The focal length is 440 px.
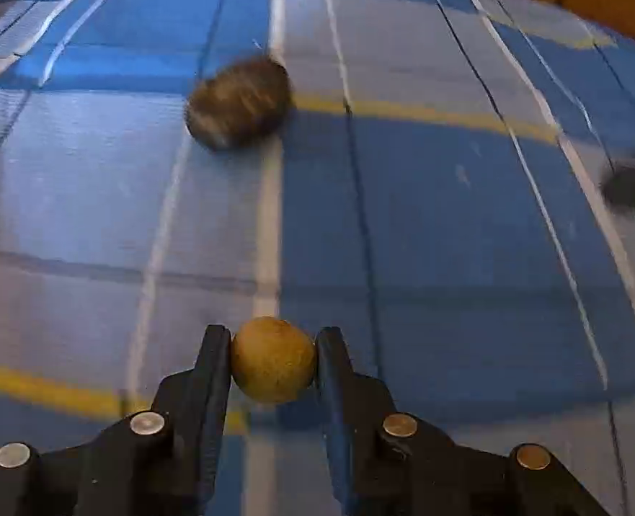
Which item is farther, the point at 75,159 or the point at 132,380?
the point at 75,159

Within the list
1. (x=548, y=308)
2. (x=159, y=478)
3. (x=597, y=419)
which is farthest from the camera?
(x=548, y=308)

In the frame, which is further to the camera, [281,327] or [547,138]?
[547,138]

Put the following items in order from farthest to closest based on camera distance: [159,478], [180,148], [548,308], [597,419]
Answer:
1. [180,148]
2. [548,308]
3. [597,419]
4. [159,478]

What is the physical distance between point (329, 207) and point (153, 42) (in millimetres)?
158

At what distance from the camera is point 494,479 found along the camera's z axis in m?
0.07

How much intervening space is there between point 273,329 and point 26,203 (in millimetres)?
119

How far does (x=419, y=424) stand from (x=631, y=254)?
0.18m

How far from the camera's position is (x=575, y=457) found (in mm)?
126

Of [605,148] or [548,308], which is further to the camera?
[605,148]

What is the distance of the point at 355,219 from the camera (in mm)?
175

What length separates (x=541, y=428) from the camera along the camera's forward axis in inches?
5.22

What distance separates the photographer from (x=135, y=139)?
0.18 m

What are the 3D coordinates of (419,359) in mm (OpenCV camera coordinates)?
(35, 34, 143)

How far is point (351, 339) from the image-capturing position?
0.14 meters

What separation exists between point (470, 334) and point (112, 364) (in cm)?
12.1

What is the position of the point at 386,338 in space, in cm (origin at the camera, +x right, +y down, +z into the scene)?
(2.3, 2.7, 14.7)

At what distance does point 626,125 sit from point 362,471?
1.051 feet

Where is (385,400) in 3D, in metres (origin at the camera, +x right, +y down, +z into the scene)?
(0.015, 0.030, 0.091)

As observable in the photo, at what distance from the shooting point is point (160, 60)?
21.9cm

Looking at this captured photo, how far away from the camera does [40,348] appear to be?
0.398 ft

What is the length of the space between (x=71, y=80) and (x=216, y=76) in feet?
0.32

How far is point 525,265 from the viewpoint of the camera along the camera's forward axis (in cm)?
17.4
